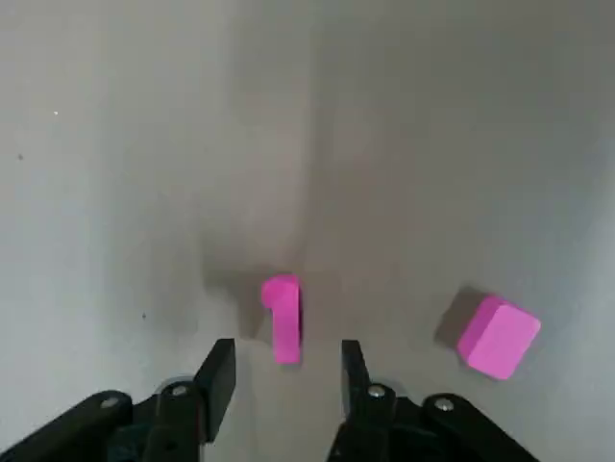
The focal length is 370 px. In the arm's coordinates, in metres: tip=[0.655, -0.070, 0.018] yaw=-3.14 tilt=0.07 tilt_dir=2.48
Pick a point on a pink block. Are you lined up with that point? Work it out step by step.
Pink block: at (498, 334)
Spot straight below the gripper: (289, 347)
Error right in the image ~ 0.093 m
Error up in the image ~ 0.004 m
Image right, in the arm's axes = (cos(yaw), sin(yaw)) = (cos(-3.14), sin(-3.14)) = (-1.000, -0.002)
Image up, in the arm's axes = (-sin(yaw), cos(yaw)) = (0.002, -1.000)
Move = error right * image right + error up * image up = 0.093 * (-1.000, -0.002) + 0.004 * (0.002, -1.000) = (-0.093, -0.004) m
New position = tip + move = (0.655, -0.070) + (-0.093, -0.004) = (0.562, -0.074) m
Length of the move = sqrt((-0.093)**2 + (-0.004)**2) = 0.093 m
Lined up (within 0.02 m)? 0.093 >= 0.02, so no
